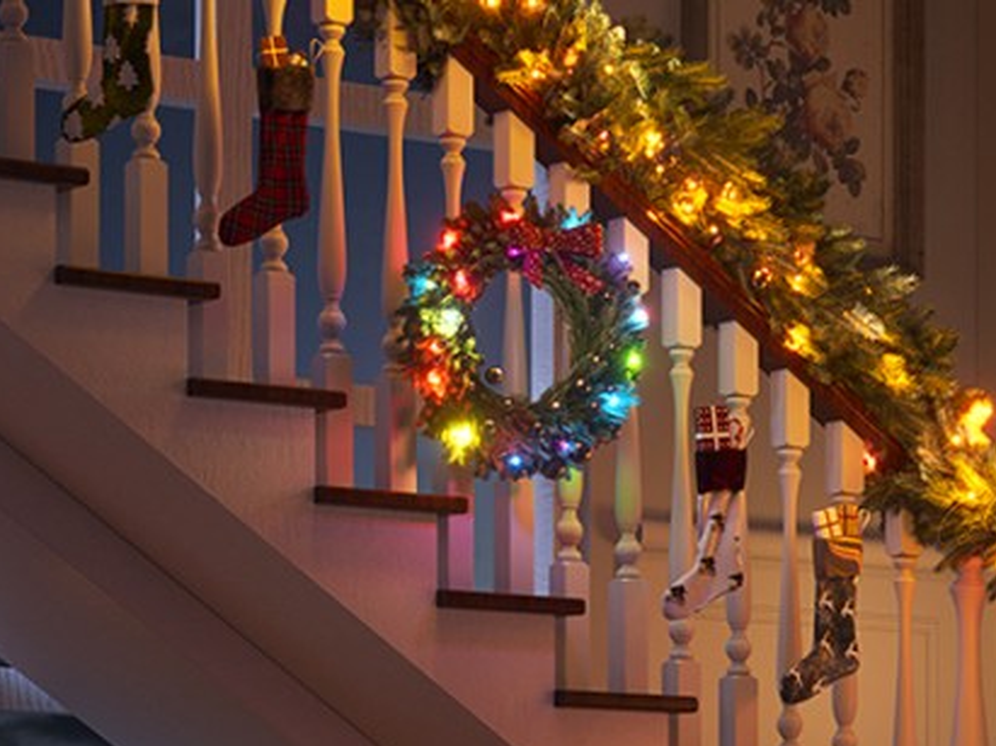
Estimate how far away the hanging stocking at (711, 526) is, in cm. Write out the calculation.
Opposite edges: (723, 402), (691, 614)
True size: about 34.3 cm
Size in the image = sqrt((723 - 691)^2 + (614 - 402)^2) = 214 px
Focal length: about 3080 px
Depth = focal length * true size / size in the image = 3080 * 34.3 / 214 = 493.7 cm
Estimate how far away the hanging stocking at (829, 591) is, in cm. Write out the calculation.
Opposite edges: (849, 502), (810, 700)
True size: about 32.8 cm
Size in the image = sqrt((849 - 810)^2 + (700 - 502)^2) = 202 px
Depth = focal length * true size / size in the image = 3080 * 32.8 / 202 = 500.1 cm
